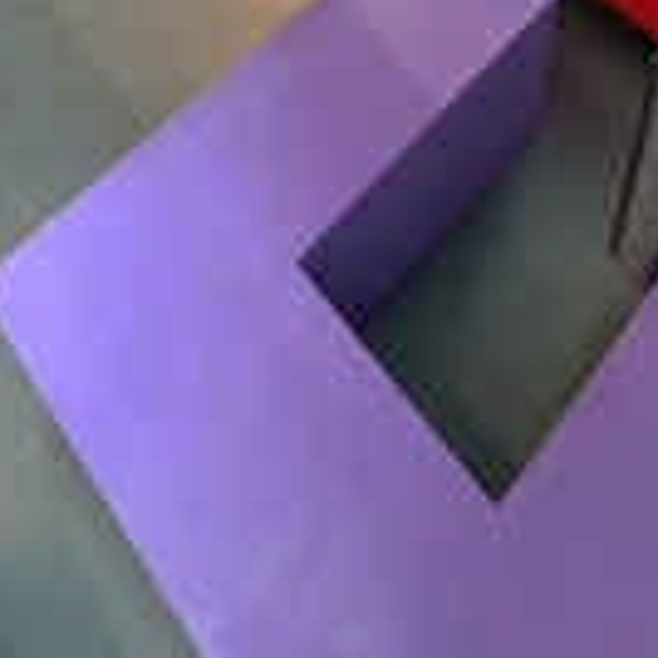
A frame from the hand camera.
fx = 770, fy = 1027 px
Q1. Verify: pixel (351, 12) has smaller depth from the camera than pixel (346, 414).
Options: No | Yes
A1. No

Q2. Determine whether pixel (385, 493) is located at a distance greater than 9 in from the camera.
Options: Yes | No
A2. No

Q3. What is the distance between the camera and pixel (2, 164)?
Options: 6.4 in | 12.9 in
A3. 6.4 in

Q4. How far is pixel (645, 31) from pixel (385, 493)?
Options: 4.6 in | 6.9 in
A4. 4.6 in

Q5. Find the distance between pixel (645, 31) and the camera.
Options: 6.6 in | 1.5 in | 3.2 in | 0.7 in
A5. 6.6 in

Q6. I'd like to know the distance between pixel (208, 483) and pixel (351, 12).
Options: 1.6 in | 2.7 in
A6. 2.7 in

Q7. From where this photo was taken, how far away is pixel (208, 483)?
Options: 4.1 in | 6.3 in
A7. 4.1 in

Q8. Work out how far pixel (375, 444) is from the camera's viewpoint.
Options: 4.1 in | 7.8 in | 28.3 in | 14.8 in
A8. 4.1 in

